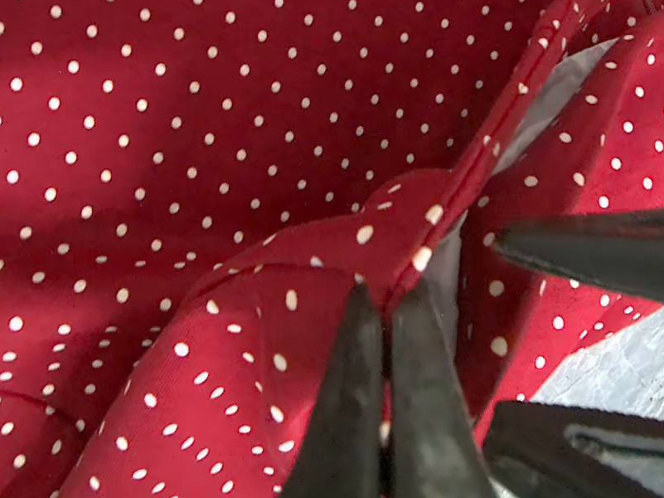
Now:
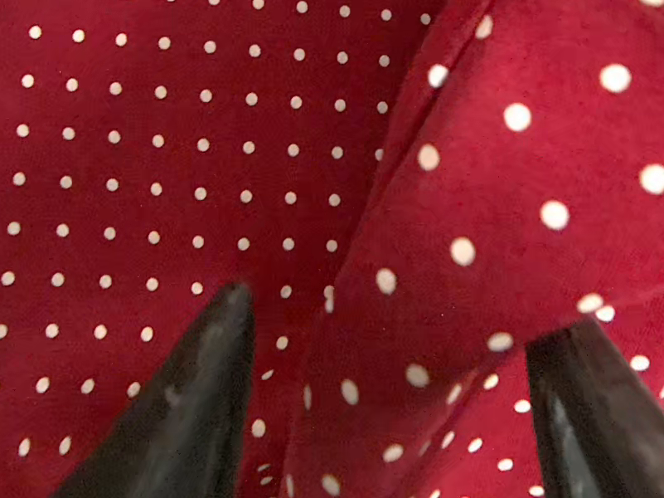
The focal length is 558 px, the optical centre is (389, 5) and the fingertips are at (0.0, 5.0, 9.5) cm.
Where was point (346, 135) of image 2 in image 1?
[269, 110]
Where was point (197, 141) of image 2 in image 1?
[157, 64]
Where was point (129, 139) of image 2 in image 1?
[103, 38]
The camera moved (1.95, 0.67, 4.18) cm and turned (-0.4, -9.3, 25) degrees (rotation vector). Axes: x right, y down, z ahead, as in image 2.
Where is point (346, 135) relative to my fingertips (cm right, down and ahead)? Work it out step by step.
In image 1: (269, 110)
Lens distortion: small
With the camera's turn undone = (269, 110) rotated by (0.4, 9.3, -25) degrees = (412, 126)
Disparity in x = 412 - 346 = 66 px
Pixels from centre = 412 - 389 = 23 px
Depth = (focal length · move right - pixels from centre · move ahead) / disparity = (558 · 1.95 - 23 · 4.18) / 66 = (1088.1 - 96.14) / 66 = 991.96 / 66 = 15.0 cm
Right of the camera ≈ -1.2 cm
Down from the camera ≈ 3.3 cm
Offset = (right, down, depth) - fingertips = (-1.2, 3.3, 15.0) - (0.0, 5.0, 9.5) = (-1.2, -1.7, 5.5) cm
Is that point where the fingertips would close? no
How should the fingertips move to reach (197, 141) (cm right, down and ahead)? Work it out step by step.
In image 1: (157, 64)
Lens distortion: small
With the camera's turn undone = (157, 64) rotated by (0.4, 9.3, -25) degrees = (298, 127)
Disparity in x = 298 - 197 = 101 px
Pixels from centre = 298 - 389 = -91 px
Depth = (focal length · move right - pixels from centre · move ahead) / disparity = (558 · 1.95 - (-91) · 4.18) / 101 = (1088.1 - (-380.38)) / 101 = 1468.48 / 101 = 14.5 cm
Right of the camera ≈ -5.0 cm
Down from the camera ≈ 3.3 cm
Offset = (right, down, depth) - fingertips = (-5.0, 3.3, 14.5) - (0.0, 5.0, 9.5) = (-5.0, -1.7, 5.0) cm
Is that point where the fingertips would close? no
